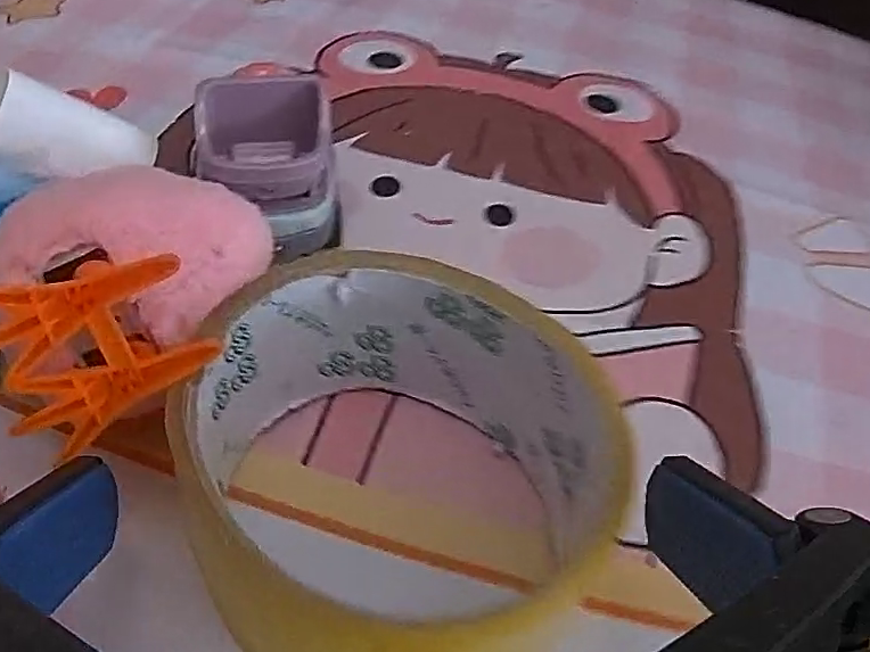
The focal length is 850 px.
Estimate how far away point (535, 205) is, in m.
0.265
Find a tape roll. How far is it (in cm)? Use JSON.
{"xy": [334, 321], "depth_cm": 18.2}
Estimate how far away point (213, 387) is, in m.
0.158
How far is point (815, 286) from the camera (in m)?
0.243
